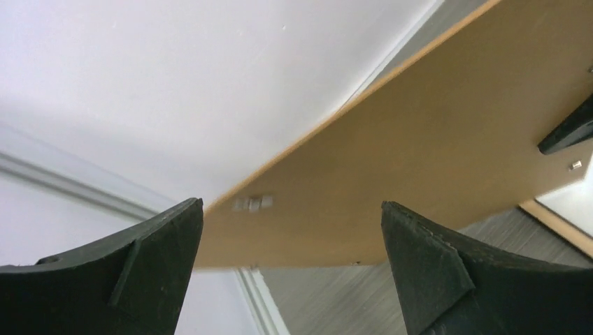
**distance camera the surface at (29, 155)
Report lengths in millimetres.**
Maybe 492 mm.

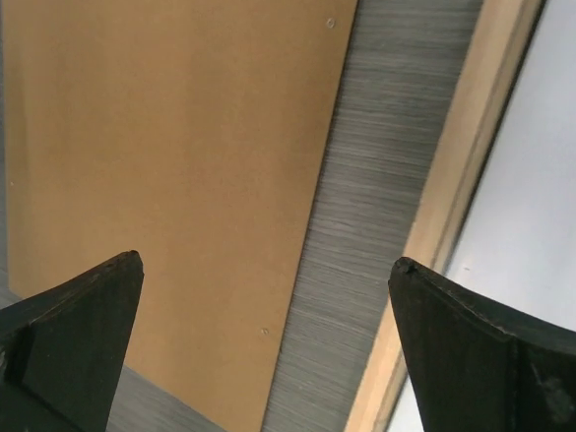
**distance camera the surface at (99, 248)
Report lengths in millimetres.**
Maybe 348 mm.

